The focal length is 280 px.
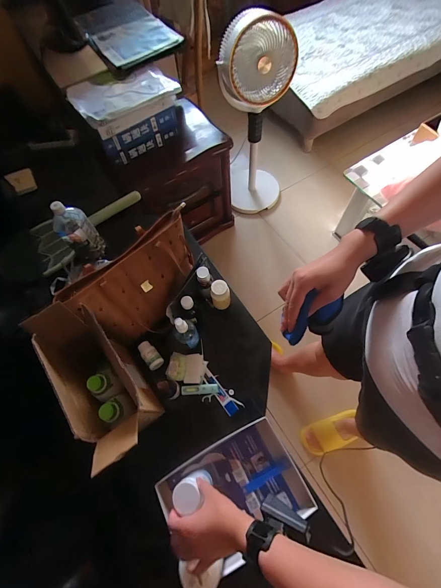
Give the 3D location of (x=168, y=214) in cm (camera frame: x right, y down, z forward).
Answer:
(-12.7, -19.3, 68.5)

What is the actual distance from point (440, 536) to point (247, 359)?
101.6 cm

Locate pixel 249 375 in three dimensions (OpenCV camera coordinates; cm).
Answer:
(7.7, 21.4, 73.5)

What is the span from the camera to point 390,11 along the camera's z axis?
1.68 m

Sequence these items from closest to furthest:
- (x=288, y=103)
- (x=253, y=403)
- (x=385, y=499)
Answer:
(x=253, y=403)
(x=385, y=499)
(x=288, y=103)

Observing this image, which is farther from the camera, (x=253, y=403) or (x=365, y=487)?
(x=365, y=487)

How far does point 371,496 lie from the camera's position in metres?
1.10

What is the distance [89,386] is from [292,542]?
425 millimetres

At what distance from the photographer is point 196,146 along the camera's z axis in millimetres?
1102

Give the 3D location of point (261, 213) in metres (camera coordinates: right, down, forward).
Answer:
(0.232, -0.454, 1.591)

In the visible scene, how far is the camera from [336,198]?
1.75 metres

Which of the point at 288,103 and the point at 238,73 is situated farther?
the point at 288,103

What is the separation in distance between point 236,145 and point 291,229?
1.921ft

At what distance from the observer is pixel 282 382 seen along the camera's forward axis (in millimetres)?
1118

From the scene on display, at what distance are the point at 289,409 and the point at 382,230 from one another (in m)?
0.90

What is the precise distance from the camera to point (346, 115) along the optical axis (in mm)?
1550

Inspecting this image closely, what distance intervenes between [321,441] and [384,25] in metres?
2.22

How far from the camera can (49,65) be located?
3.331 feet

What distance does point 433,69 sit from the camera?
5.278 feet

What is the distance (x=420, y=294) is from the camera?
33.8 cm

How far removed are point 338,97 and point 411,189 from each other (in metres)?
1.42

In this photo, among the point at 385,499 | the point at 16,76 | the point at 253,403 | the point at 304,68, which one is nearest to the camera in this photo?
the point at 253,403

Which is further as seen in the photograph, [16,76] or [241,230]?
[241,230]
